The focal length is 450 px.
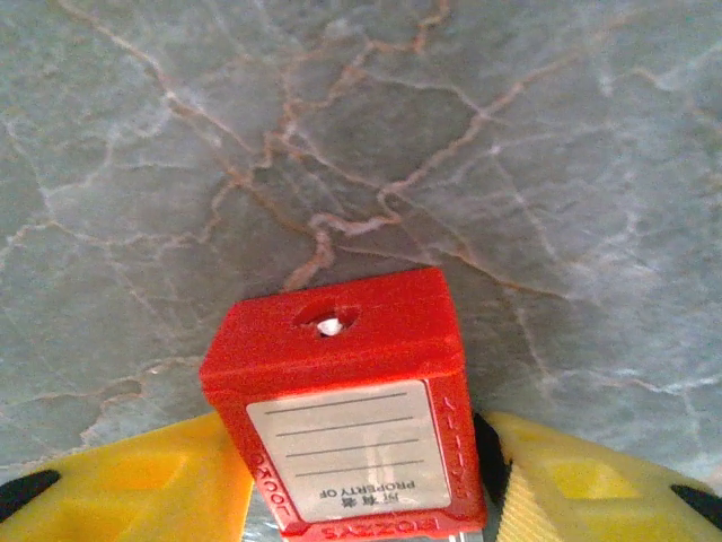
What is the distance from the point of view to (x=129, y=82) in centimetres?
6.3

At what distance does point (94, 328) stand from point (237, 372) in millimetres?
41

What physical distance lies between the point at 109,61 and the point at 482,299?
6.9 centimetres

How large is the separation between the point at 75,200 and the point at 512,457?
83 mm

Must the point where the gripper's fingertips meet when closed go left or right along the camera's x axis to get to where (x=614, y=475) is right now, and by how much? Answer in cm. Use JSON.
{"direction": "right", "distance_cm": 3.8}

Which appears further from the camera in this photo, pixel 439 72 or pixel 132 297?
pixel 132 297

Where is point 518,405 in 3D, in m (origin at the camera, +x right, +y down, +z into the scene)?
(0.034, 0.028, 0.091)

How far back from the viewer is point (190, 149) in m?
0.068

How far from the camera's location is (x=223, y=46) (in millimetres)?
61

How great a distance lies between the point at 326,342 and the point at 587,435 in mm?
66

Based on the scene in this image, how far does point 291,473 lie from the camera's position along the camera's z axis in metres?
0.073

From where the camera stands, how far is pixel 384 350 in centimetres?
6.2

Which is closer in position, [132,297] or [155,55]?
[155,55]

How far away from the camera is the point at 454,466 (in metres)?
0.071

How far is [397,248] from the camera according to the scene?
2.94 inches

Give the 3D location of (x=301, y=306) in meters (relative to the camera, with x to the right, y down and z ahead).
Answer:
(-0.009, 0.006, 0.074)

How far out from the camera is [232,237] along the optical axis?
0.075 meters

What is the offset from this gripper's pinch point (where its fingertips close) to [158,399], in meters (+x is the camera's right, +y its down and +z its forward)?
(-0.044, -0.007, 0.001)

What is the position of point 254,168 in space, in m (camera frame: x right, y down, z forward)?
(-0.016, -0.016, 0.069)

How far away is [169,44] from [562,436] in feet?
0.288

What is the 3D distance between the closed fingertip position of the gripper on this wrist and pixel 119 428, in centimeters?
5.6

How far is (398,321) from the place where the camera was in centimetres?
6.6

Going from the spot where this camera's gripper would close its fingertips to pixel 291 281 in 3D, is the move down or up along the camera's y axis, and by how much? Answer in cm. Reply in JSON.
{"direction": "up", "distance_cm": 3.3}

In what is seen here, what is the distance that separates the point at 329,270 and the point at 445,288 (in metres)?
0.020
